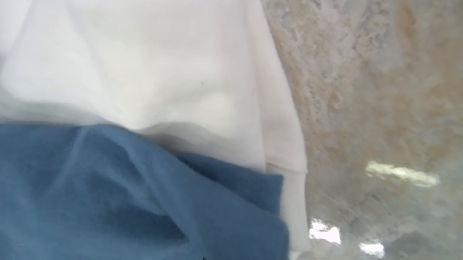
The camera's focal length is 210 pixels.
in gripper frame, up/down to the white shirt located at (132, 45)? Up: 74 mm.
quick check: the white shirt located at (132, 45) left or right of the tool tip Left.
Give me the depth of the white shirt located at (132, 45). 89 mm.
